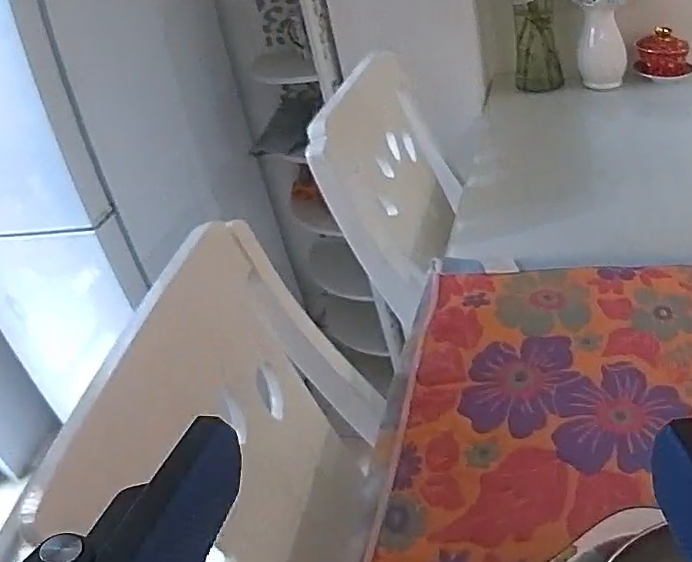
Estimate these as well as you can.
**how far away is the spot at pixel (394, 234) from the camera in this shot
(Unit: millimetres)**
I'd say 765 mm.

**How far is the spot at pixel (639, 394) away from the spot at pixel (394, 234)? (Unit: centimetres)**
roughly 39 cm

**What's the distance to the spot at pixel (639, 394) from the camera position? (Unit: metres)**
0.45 m from the camera.

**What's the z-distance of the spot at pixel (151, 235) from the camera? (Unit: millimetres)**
Looks like 1072 mm.

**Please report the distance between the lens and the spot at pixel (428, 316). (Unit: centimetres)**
Roughly 59 cm from the viewpoint.

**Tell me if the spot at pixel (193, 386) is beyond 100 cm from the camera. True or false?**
false

